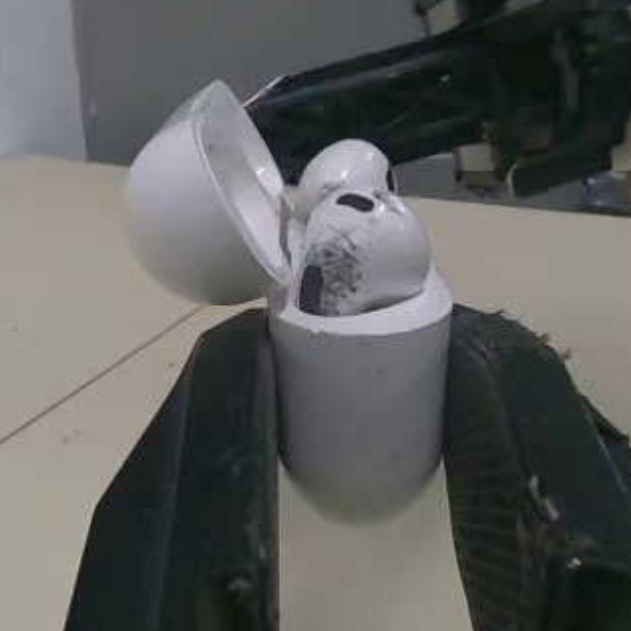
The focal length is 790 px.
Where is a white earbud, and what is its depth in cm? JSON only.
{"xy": [352, 165], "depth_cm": 9.2}
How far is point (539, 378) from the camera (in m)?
0.074
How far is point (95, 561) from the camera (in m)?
0.063
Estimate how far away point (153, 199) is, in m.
0.094
